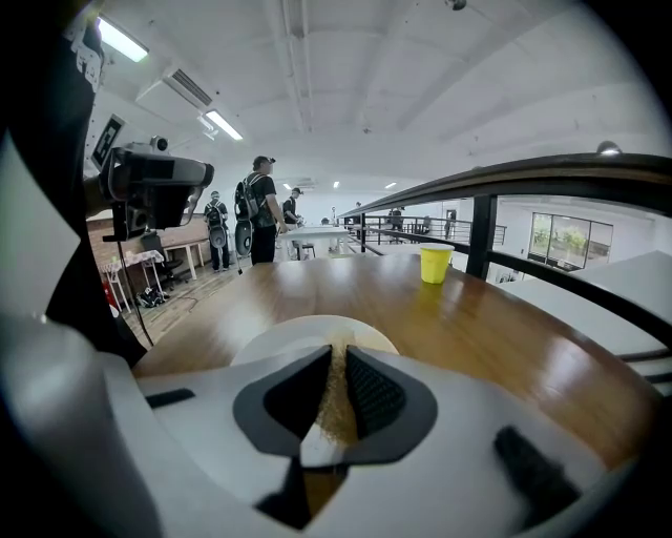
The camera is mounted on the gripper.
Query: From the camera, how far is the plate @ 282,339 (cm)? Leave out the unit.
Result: 15.6
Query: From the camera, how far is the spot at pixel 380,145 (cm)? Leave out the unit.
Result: 339.6
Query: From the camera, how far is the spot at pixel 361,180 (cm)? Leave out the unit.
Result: 402.1
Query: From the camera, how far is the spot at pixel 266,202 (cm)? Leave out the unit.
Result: 161.1
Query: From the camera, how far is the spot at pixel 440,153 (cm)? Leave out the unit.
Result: 340.5
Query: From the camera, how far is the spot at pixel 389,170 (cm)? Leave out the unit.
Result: 381.8
